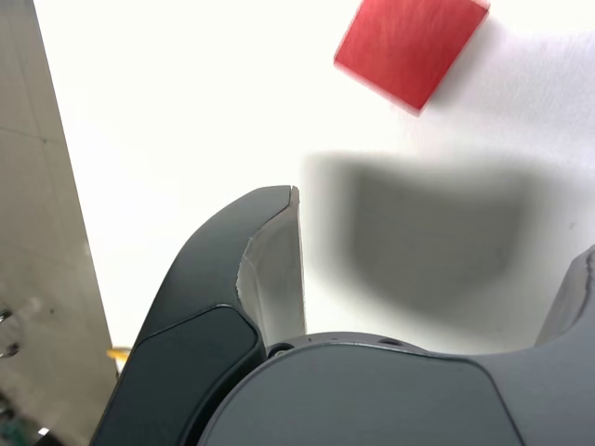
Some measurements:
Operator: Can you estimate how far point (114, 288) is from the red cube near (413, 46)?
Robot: 31.7 cm
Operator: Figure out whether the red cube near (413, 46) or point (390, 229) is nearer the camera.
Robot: the red cube near (413, 46)
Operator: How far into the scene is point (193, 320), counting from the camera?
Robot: 7.2 cm
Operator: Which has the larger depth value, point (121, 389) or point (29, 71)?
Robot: point (29, 71)
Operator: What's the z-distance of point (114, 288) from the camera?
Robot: 33.4 cm
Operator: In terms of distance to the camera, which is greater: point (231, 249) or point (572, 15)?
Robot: point (572, 15)
